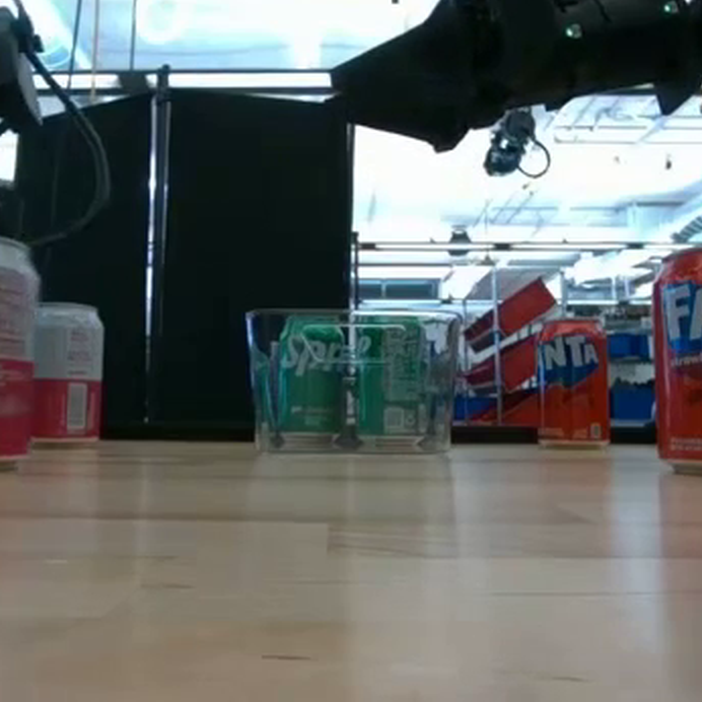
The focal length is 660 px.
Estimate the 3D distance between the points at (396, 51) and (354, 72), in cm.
2.5
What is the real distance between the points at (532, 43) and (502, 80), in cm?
2.4
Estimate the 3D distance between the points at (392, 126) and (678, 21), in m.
0.17
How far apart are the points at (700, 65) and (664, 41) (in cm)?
2.6
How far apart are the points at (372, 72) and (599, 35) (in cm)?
13.0
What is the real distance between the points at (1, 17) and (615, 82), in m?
0.38
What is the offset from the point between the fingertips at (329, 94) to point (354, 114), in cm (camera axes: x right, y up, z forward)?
1.5, -0.4, 2.3
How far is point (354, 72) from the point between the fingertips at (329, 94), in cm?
3.1
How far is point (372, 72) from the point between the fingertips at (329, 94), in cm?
3.8
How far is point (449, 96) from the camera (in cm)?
35.2
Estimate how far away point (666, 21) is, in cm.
37.1
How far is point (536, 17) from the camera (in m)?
0.30
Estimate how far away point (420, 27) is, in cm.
35.1
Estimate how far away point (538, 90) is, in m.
0.38
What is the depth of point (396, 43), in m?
0.36
